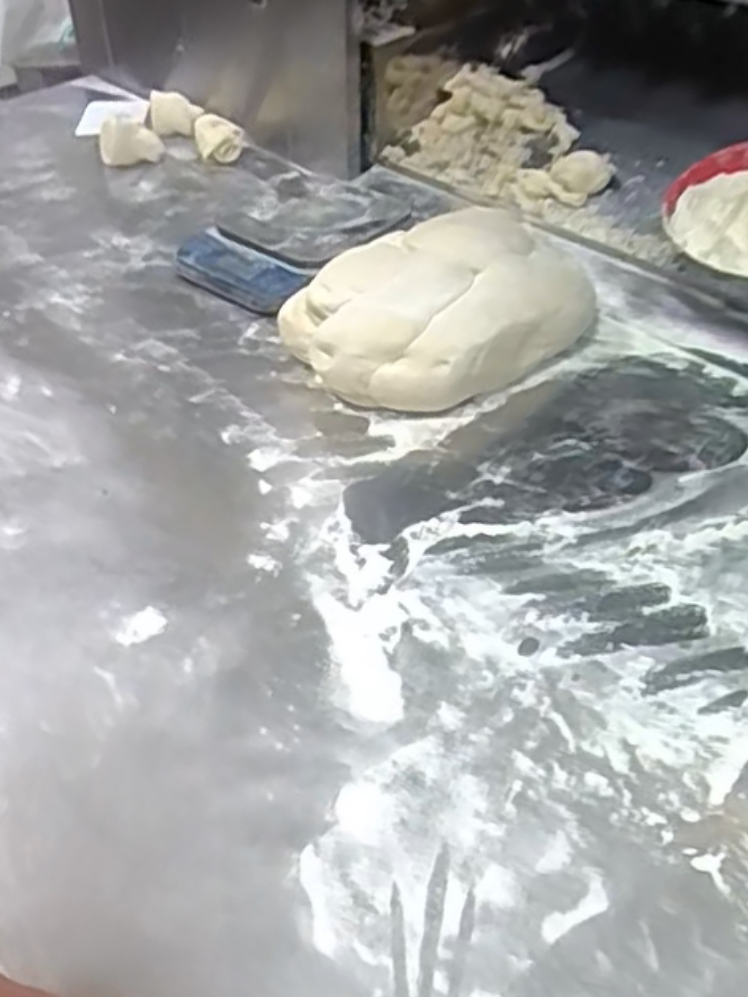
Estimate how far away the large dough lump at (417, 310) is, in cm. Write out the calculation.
Edges: (304, 364), (576, 262)
Real size ~ 22.9 cm
Size in pixels = sqrt((576 - 304)**2 + (364 - 262)**2) = 290 px
Focal length ~ 900 px
Distance from the camera = focal length * real size / size in pixels = 900 * 22.9 / 290 = 71.1 cm
